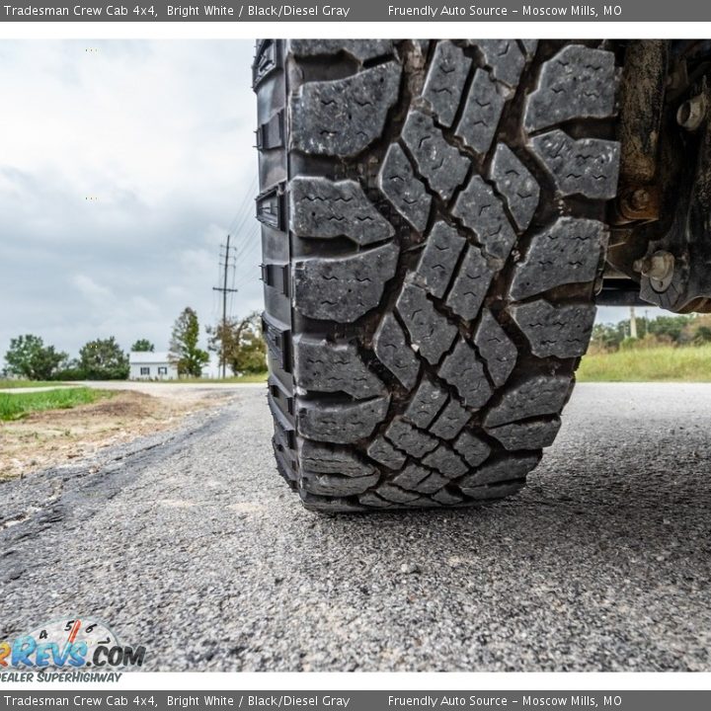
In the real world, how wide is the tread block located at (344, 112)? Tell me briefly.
5.7 centimetres wide.
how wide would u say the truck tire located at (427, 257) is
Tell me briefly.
Maybe 25.9 centimetres.
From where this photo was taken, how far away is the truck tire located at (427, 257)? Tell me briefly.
Its depth is about 45.2 centimetres.
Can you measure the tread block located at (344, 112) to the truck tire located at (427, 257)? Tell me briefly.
It comes to 12.4 centimetres.
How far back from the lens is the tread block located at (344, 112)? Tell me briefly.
Looks like 43.9 centimetres.
